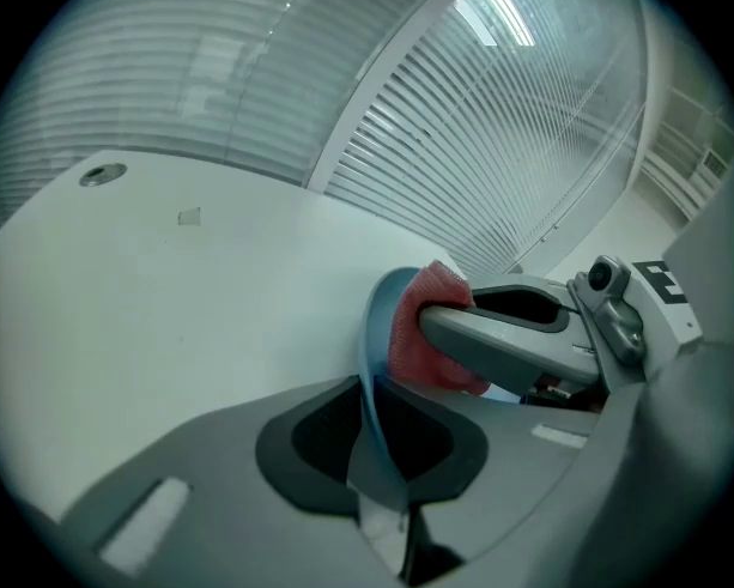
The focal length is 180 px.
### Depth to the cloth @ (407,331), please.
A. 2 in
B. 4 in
B

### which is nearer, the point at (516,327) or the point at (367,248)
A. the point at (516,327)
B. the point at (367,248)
A

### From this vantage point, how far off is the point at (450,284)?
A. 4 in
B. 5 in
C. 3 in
A

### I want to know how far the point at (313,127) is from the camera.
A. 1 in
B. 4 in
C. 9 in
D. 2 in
C

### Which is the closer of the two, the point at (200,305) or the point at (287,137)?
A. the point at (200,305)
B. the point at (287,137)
A

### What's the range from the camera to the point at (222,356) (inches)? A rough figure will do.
3 in.

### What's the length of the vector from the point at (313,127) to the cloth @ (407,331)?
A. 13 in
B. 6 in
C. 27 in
A

